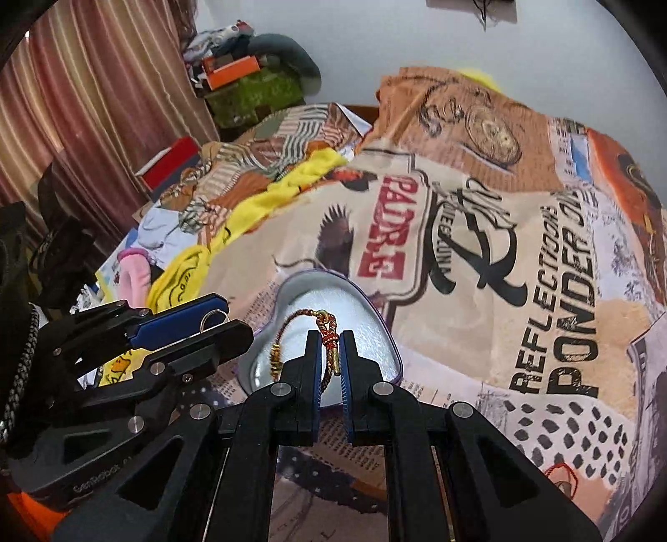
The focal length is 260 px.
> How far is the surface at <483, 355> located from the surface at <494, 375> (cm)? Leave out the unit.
1.7
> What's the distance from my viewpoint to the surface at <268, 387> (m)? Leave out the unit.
0.079
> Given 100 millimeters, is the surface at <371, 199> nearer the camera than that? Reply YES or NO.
NO.
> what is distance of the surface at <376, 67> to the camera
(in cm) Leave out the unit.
102.7
